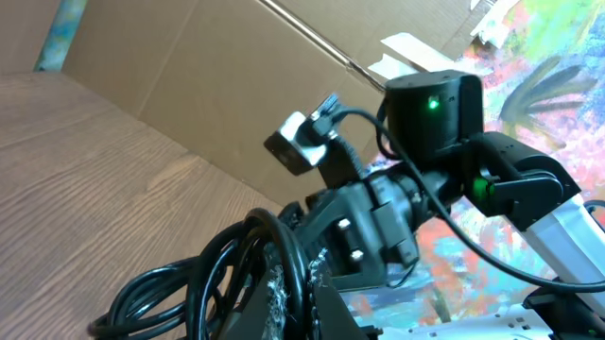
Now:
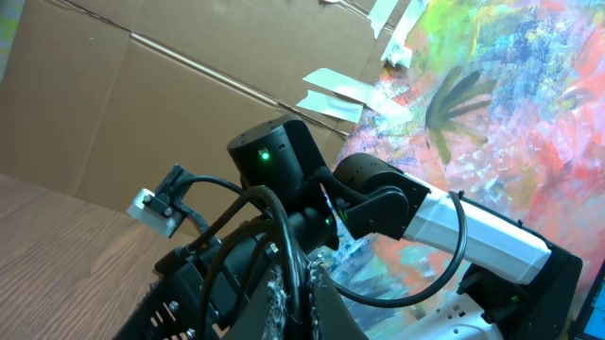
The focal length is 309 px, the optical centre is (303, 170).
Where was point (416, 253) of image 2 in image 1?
[452, 246]
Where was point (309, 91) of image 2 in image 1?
[385, 55]
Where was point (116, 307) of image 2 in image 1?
[166, 226]
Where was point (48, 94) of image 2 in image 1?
[130, 12]
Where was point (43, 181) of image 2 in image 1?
[113, 98]
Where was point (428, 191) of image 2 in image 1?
moved
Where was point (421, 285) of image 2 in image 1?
[449, 279]
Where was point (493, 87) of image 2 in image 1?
[591, 87]
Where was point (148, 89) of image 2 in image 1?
[224, 23]
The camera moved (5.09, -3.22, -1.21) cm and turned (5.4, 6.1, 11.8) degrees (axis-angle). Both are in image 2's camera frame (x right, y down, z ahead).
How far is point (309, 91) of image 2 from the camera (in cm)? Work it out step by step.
Match in image 1: (385, 55)
Lens distortion: small
Without the rotation = (385, 55) rotated by (-5.4, -6.1, -11.8) degrees = (328, 78)
Shift in x = 328 - 309 = 19 px
Pixels from centre = 328 - 303 = 25 px
Depth = (focal length * move right - pixels from centre * move ahead) / shift = (309 * 5.09 - 25 * (-1.21)) / 19 = (1572.81 - (-30.25)) / 19 = 1603.06 / 19 = 84.4 cm
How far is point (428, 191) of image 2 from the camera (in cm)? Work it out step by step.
Match in image 1: it moved, so can't triangulate
Estimated depth: about 28.1 cm
